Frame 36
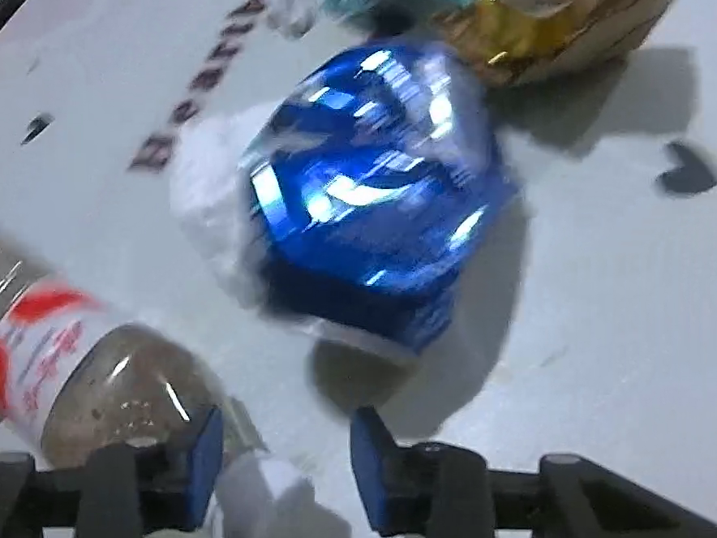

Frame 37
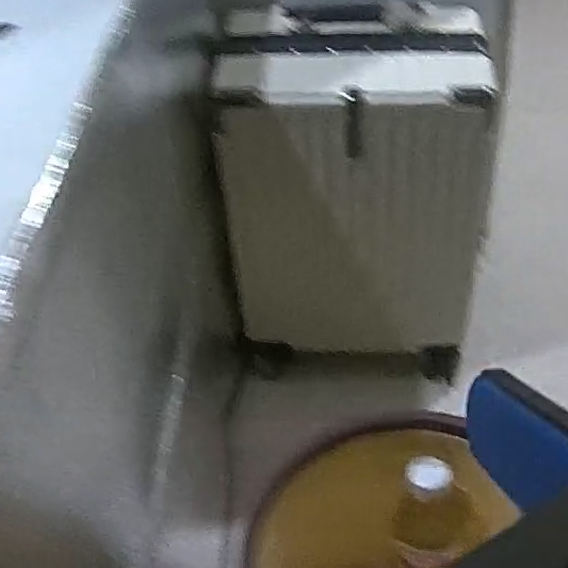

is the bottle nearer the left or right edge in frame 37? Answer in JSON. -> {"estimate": "right"}
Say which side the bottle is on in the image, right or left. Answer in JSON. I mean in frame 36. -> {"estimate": "left"}
